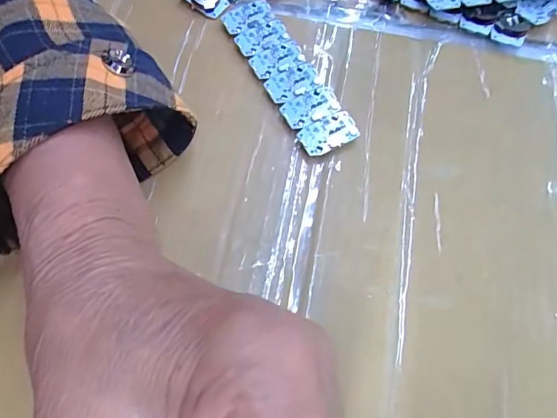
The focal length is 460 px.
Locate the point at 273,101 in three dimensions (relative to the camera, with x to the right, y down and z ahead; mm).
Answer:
(-3, -58, 244)

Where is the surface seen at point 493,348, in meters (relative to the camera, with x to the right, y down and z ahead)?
(0.091, 0.059, 0.207)

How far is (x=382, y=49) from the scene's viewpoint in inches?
10.47

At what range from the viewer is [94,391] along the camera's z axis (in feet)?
0.354

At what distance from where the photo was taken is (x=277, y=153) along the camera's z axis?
235mm

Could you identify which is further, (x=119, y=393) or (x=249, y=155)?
(x=249, y=155)

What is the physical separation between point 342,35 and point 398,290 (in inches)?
6.00

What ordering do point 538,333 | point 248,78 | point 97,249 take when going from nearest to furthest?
point 97,249
point 538,333
point 248,78

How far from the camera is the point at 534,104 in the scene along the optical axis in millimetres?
252

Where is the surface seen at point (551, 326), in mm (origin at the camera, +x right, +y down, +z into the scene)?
(117, 50, 210)

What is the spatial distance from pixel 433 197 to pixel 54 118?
0.174 metres

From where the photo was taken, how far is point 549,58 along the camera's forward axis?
0.270 m

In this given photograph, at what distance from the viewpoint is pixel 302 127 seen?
0.780 ft

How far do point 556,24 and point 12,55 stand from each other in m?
0.286

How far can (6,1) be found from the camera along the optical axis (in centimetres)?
18.2

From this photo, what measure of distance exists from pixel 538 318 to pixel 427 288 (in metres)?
0.047

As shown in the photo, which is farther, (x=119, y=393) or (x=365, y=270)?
(x=365, y=270)

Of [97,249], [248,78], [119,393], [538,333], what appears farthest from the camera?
[248,78]

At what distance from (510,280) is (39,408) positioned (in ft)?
0.643

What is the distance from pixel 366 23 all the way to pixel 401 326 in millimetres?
175

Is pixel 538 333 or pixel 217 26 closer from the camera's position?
pixel 538 333

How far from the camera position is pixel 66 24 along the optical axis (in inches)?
7.47

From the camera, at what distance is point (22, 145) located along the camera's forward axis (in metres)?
0.153
